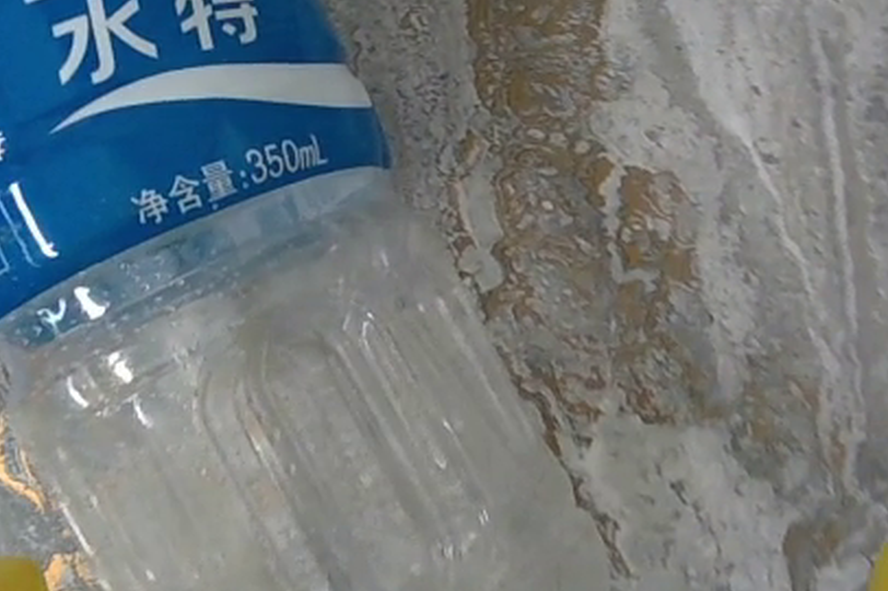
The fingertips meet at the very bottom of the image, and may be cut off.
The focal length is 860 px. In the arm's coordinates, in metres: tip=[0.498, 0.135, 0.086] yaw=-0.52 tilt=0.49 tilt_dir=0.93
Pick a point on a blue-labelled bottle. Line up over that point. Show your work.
Blue-labelled bottle: pixel (283, 438)
Going straight down, the gripper lands at: (434, 469)
Offset right in the image ≈ -0.020 m
Offset up in the image ≈ 0.015 m
Image right, in the arm's axes = (cos(yaw), sin(yaw)) = (cos(-0.52), sin(-0.52)) = (0.868, -0.497)
Image up, in the arm's axes = (-sin(yaw), cos(yaw)) = (0.497, 0.868)
Move = offset right × image right + offset up × image up = -0.020 × (0.868, -0.497) + 0.015 × (0.497, 0.868) = (-0.010, 0.023) m
New position = tip + move = (0.498, 0.135) + (-0.010, 0.023) = (0.488, 0.158) m
Distance to move = √((-0.010)² + 0.023²) = 0.025 m
Lined up to begin with (within 0.02 m)? 0.025 ≥ 0.02, so no
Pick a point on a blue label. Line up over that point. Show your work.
Blue label: pixel (99, 55)
Going straight down, the gripper lands at: (434, 469)
Offset right in the image ≈ -0.040 m
Offset up in the image ≈ 0.061 m
Image right, in the arm's axes = (cos(yaw), sin(yaw)) = (cos(-0.52), sin(-0.52)) = (0.868, -0.497)
Image up, in the arm's axes = (-sin(yaw), cos(yaw)) = (0.497, 0.868)
Move = offset right × image right + offset up × image up = -0.040 × (0.868, -0.497) + 0.061 × (0.497, 0.868) = (-0.004, 0.073) m
New position = tip + move = (0.498, 0.135) + (-0.004, 0.073) = (0.494, 0.208) m
Distance to move = √((-0.004)² + 0.073²) = 0.073 m
Lined up to begin with (within 0.02 m)? 0.073 ≥ 0.02, so no
